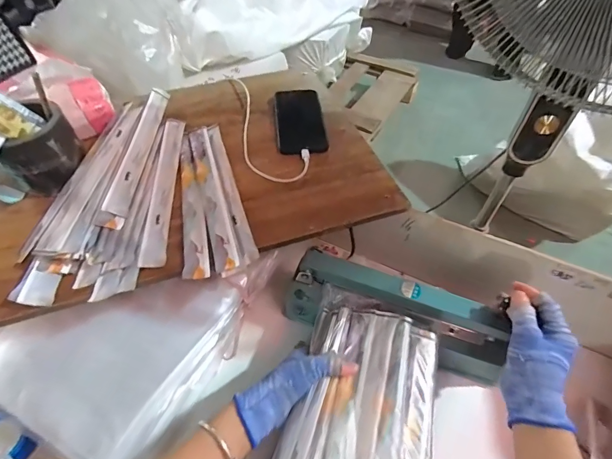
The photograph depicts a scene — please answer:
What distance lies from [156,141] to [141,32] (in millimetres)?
630

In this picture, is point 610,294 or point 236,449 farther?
point 610,294

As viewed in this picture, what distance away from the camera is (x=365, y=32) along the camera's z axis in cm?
166.6

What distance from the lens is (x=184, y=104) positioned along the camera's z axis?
0.622 meters

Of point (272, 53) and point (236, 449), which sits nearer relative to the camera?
point (236, 449)

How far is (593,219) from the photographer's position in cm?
114.5

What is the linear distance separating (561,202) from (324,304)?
43.95 inches

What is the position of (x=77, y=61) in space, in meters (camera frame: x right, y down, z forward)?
(-0.649, -0.478, 0.973)

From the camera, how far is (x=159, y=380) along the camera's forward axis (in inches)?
14.88

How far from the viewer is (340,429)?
13.35 inches

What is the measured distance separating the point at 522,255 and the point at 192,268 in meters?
0.411

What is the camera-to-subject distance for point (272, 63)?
4.328 feet

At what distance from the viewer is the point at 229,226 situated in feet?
1.405

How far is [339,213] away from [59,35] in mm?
1000

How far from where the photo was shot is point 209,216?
17.35 inches

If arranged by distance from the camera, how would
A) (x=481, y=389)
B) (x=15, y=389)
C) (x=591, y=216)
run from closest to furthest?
1. (x=15, y=389)
2. (x=481, y=389)
3. (x=591, y=216)

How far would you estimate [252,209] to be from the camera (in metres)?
0.453

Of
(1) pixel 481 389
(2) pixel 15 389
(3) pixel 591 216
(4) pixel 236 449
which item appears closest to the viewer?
(4) pixel 236 449

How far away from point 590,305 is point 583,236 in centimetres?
78.4

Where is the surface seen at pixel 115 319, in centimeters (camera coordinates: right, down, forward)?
(-23.5, 11.1, 42.2)

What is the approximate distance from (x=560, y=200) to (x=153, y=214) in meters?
1.290

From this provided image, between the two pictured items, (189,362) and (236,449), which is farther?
(189,362)

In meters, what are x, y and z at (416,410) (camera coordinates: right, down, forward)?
(0.114, 0.186, 0.353)
